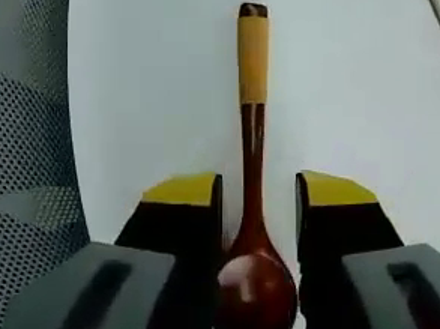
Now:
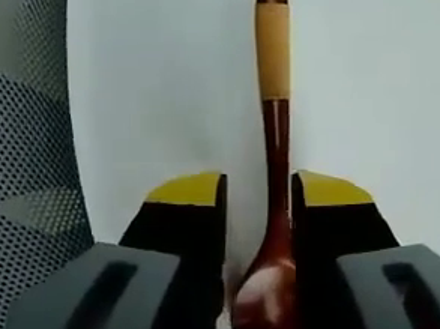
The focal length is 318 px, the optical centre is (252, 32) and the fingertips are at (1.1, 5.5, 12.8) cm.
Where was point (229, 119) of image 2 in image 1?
[212, 121]
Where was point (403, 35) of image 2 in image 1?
[376, 48]
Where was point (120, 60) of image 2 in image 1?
[116, 66]
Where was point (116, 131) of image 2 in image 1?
[110, 132]
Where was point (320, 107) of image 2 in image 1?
[297, 111]
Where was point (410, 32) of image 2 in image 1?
[383, 45]
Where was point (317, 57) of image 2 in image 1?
[293, 66]
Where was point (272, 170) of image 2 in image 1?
[248, 166]
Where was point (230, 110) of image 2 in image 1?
[213, 113]
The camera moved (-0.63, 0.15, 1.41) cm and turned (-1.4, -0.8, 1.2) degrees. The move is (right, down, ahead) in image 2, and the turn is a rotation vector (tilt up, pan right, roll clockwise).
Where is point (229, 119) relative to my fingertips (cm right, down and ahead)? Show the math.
Match in image 1: (212, 121)
Lens distortion: too large to triangulate
Depth by eye: about 13.5 cm
Right of the camera = (x - centre x) * depth / focal length = (229 - 252) * 13.5 / 318 = -1.0 cm
Down from the camera = (y - centre y) * depth / focal length = (119 - 32) * 13.5 / 318 = 3.7 cm
From the fingertips = (right, down, depth) - fingertips = (-1.0, 3.7, 13.5) - (1.1, 5.5, 12.8) = (-2.1, -1.8, 0.7) cm
Is that point where the fingertips would close? maybe
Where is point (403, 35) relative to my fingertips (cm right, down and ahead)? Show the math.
Match in image 1: (376, 48)
Lens distortion: too large to triangulate
Depth by eye: about 14.8 cm
Right of the camera: about 7.6 cm
Down from the camera: about 0.1 cm
From the fingertips = (right, down, depth) - fingertips = (7.6, 0.1, 14.8) - (1.1, 5.5, 12.8) = (6.5, -5.4, 2.0) cm
Is that point where the fingertips would close? no
